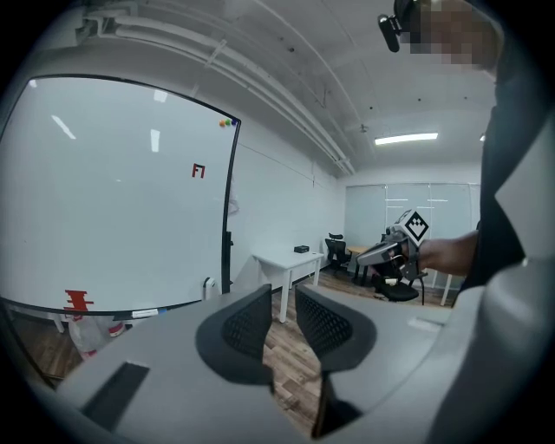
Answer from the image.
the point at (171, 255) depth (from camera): 411 millimeters
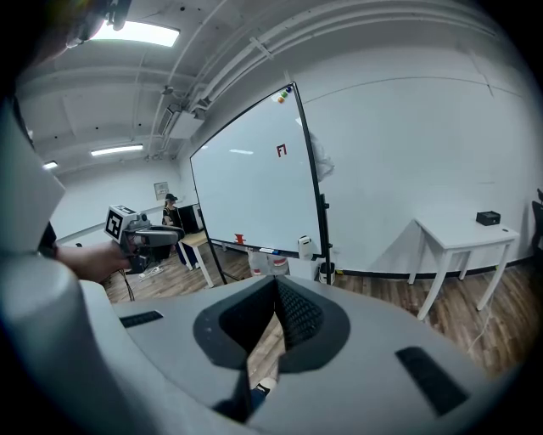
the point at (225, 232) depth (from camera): 1094 millimeters
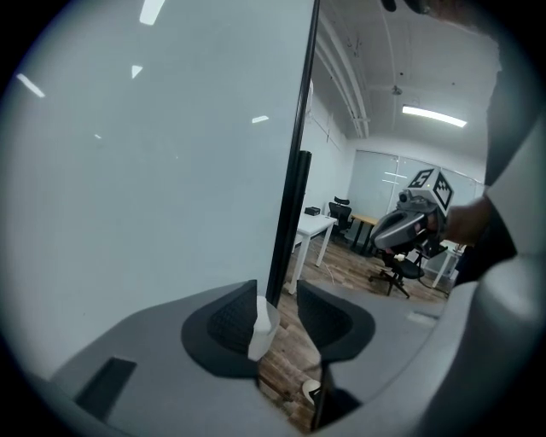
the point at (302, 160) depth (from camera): 174 millimeters
